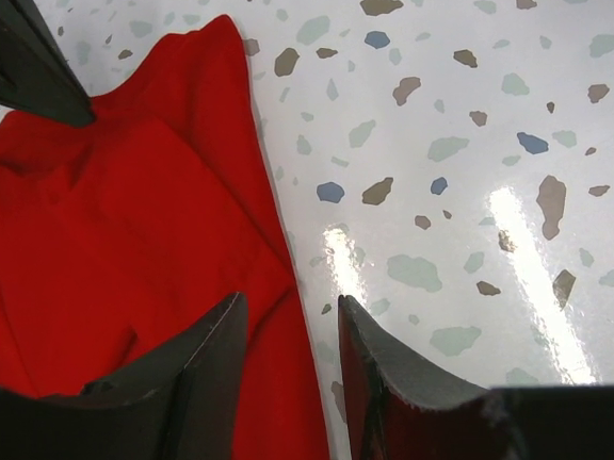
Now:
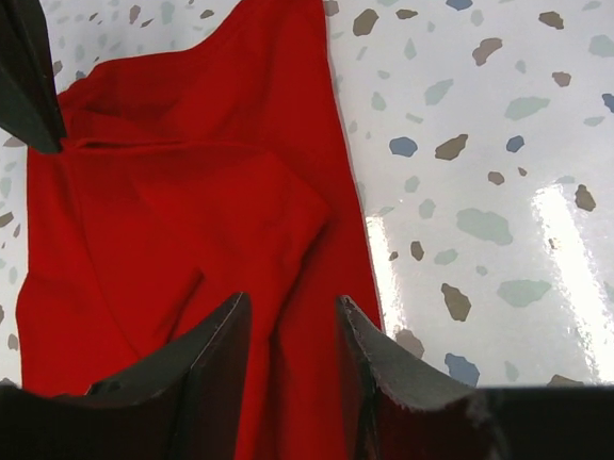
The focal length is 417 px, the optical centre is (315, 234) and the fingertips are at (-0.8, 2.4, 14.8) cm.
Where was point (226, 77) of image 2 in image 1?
[146, 124]
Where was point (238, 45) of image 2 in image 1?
[159, 87]
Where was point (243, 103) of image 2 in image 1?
[166, 152]
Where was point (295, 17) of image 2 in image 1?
[216, 58]
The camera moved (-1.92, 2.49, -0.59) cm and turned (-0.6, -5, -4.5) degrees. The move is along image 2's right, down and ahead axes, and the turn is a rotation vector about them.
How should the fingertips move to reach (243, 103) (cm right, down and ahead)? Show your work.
Match in image 1: (166, 152)
Lens distortion: small
Corrected for the turn = (166, 152) rotated by (0.6, 5, 4.5) degrees = (212, 140)
Disparity in y = 140 - 103 = 37 px
Pixels from centre = 140 - 234 = -94 px
Depth = (focal length * move down - pixels from centre * move ahead) / disparity = (417 * 2.49 - (-94) * (-0.59)) / 37 = (1038.33 - 55.46) / 37 = 982.87 / 37 = 26.6 cm
Right of the camera = (x - centre x) * depth / focal length = (243 - 315) * 26.6 / 417 = -4.6 cm
Down from the camera = (y - centre y) * depth / focal length = (103 - 234) * 26.6 / 417 = -8.4 cm
Offset = (right, down, depth) - fingertips = (-4.6, -8.4, 26.6) - (-0.8, 2.4, 14.8) = (-3.8, -10.8, 11.8) cm
Would closing now pinch that exact spot? no
